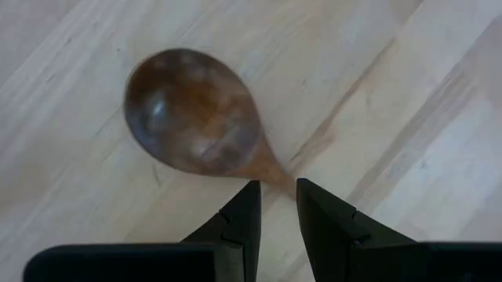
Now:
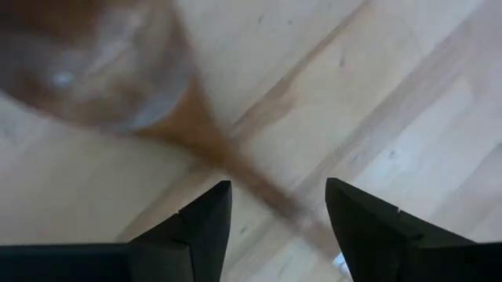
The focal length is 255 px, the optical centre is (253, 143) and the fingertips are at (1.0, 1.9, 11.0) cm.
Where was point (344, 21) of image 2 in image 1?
[365, 72]
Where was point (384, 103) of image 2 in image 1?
[409, 125]
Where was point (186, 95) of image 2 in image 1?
[259, 146]
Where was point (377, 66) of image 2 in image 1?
[398, 99]
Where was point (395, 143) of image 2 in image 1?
[425, 156]
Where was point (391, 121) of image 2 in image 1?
[417, 139]
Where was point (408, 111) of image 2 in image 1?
[431, 129]
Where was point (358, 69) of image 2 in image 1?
[382, 104]
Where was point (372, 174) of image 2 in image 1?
[407, 184]
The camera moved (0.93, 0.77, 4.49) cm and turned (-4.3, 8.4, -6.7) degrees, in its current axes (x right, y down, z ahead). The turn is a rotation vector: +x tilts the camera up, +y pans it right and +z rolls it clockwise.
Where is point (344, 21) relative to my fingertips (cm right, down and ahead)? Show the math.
In image 1: (365, 72)
Lens distortion: small
Corrected for the turn = (365, 72) rotated by (4.3, -8.4, 6.7) degrees = (333, 66)
Parallax in y = 66 - 21 = 45 px
Pixels from centre = 66 - 143 = -77 px
Depth = (focal length * move down - pixels from centre * move ahead) / parallax = (255 * 0.77 - (-77) * 4.49) / 45 = (196.35 - (-345.73)) / 45 = 542.08 / 45 = 12.0 cm
Right of the camera = (x - centre x) * depth / focal length = (344 - 253) * 12.0 / 255 = 4.3 cm
Down from the camera = (y - centre y) * depth / focal length = (21 - 143) * 12.0 / 255 = -5.7 cm
Offset = (right, down, depth) - fingertips = (4.3, -5.7, 12.0) - (1.0, 1.9, 11.0) = (3.3, -7.6, 1.0) cm
Would the fingertips close on that exact spot? no
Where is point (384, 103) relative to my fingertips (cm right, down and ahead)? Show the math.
In image 1: (409, 125)
Lens distortion: small
Corrected for the turn = (409, 125) rotated by (4.3, -8.4, 6.7) degrees = (364, 123)
Parallax in x = 364 - 384 = -20 px
Pixels from centre = 364 - 253 = 111 px
Depth = (focal length * move right - pixels from centre * move ahead) / parallax = (255 * 0.93 - 111 * 4.49) / (-20) = (237.15 - 498.39) / (-20) = -261.24 / (-20) = 13.1 cm
Right of the camera = (x - centre x) * depth / focal length = (384 - 253) * 13.1 / 255 = 6.7 cm
Down from the camera = (y - centre y) * depth / focal length = (103 - 143) * 13.1 / 255 = -2.1 cm
Offset = (right, down, depth) - fingertips = (6.7, -2.1, 13.1) - (1.0, 1.9, 11.0) = (5.7, -4.0, 2.1) cm
Would the fingertips close on that exact spot? no
